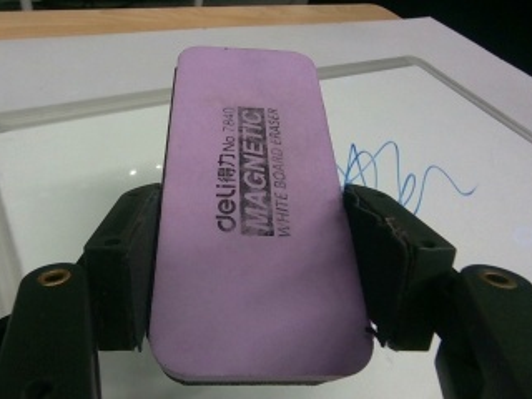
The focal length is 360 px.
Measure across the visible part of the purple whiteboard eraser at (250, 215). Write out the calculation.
Physical size ≈ 4.5 cm
Opposite edges: (162, 215), (344, 215)
Size in the image = 344 - 162 = 182 px
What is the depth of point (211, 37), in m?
0.364
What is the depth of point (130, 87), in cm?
28.0
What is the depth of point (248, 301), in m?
0.078
